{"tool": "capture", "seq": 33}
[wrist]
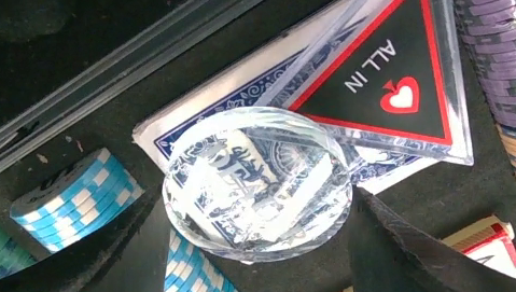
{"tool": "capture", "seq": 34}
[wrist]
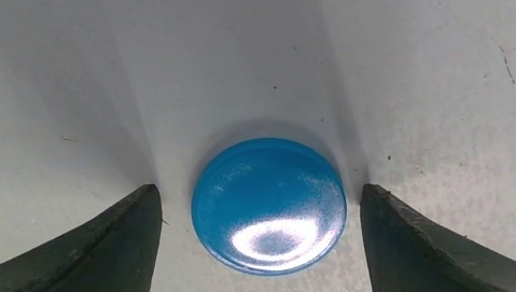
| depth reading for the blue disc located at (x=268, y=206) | 14.4 centimeters |
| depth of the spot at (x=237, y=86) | 13.6 centimeters |
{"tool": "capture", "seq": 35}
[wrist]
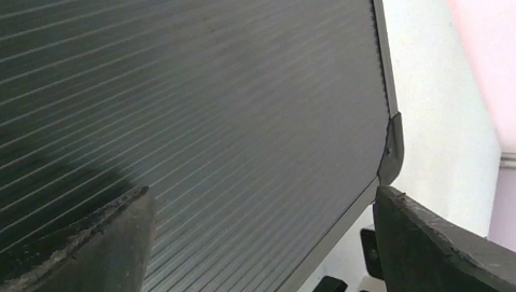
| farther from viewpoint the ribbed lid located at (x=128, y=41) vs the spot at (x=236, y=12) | The spot at (x=236, y=12) |
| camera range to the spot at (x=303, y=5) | 22.0 centimeters |
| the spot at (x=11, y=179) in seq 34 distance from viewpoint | 15.1 centimeters |
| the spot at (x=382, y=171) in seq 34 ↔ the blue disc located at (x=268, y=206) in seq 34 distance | 3.8 centimeters |
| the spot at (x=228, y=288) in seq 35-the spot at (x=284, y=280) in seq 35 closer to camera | The spot at (x=228, y=288) in seq 35 |
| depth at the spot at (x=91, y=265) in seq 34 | 9.0 centimeters |
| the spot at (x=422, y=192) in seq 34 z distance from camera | 15.1 centimeters |
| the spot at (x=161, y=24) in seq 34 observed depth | 12.9 centimeters |
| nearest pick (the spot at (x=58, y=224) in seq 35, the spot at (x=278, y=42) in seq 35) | The spot at (x=58, y=224) in seq 35 |
